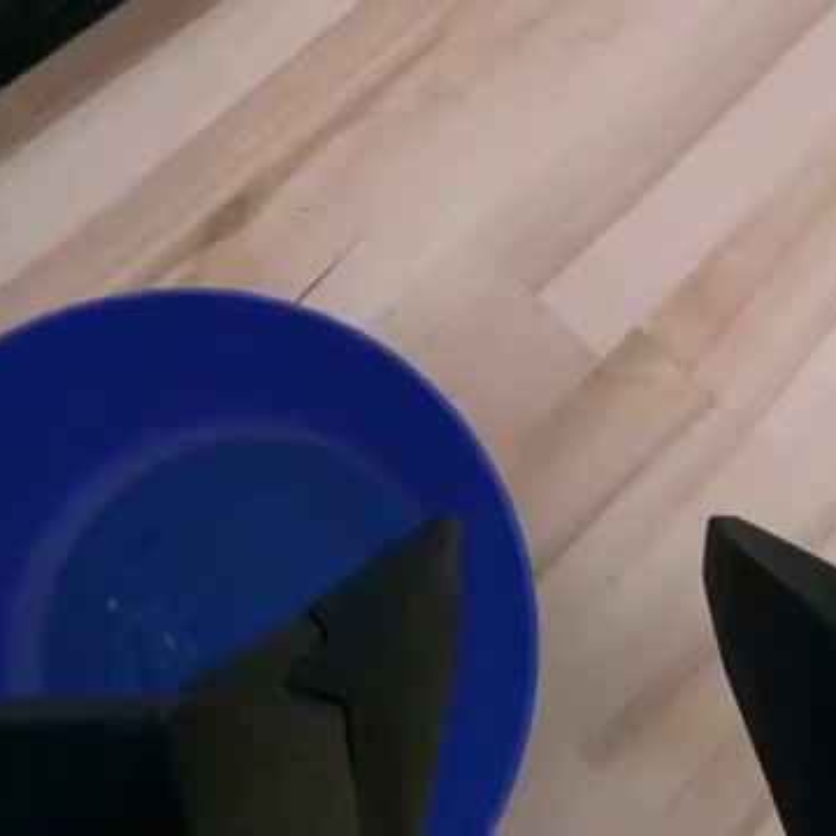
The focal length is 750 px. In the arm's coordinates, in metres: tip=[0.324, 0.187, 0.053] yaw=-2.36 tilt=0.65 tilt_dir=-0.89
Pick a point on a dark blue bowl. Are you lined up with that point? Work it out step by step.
Dark blue bowl: pixel (159, 463)
Going straight down, the gripper lands at: (548, 589)
Error right in the image ≈ -0.086 m
Error up in the image ≈ 0.026 m
Image right, in the arm's axes = (cos(yaw), sin(yaw)) = (cos(-2.36), sin(-2.36)) = (-0.710, -0.704)
Image up, in the arm's axes = (-sin(yaw), cos(yaw)) = (0.704, -0.710)
Move = error right × image right + error up × image up = -0.086 × (-0.710, -0.704) + 0.026 × (0.704, -0.710) = (0.079, 0.042) m
Target = tip + move = (0.324, 0.187) + (0.079, 0.042) = (0.403, 0.229) m
Length of the move = √(0.079² + 0.042²) = 0.089 m
Lined up (within 0.02 m)? 0.089 ≥ 0.02, so no
